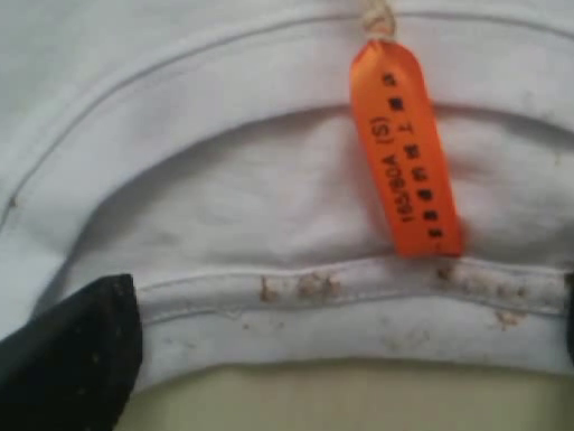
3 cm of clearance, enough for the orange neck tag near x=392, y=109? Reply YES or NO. YES
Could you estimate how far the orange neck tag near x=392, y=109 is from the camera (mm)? I'd estimate 110 mm.
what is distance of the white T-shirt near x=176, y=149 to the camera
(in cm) 12.1 cm, roughly.
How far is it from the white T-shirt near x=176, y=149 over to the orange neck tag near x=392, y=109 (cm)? Around 4.8 cm, point to point.
